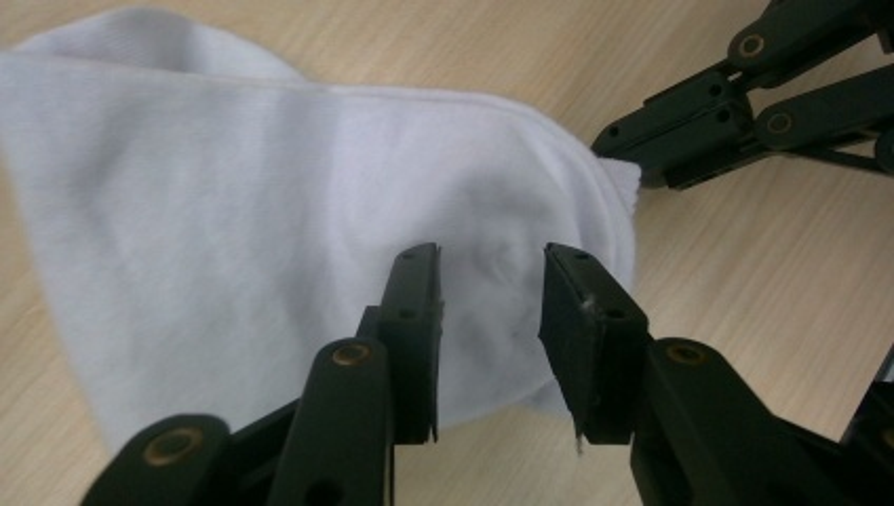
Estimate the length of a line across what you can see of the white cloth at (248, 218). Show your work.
True span: about 15.0 cm
Edge pixels: (30, 235), (636, 190)
Span in pixels = sqrt((636 - 30)^2 + (235 - 190)^2) = 608 px
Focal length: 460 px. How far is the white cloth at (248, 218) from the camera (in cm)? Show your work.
Distance = focal length * true span / span in pixels = 460 * 15.0 / 608 = 11.3 cm
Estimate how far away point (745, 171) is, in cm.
16.1
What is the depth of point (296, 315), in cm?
10.9
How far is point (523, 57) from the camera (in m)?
0.15
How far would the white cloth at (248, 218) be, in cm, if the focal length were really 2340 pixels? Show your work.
Distance = focal length * true span / span in pixels = 2340 * 15.0 / 608 = 57.7 cm
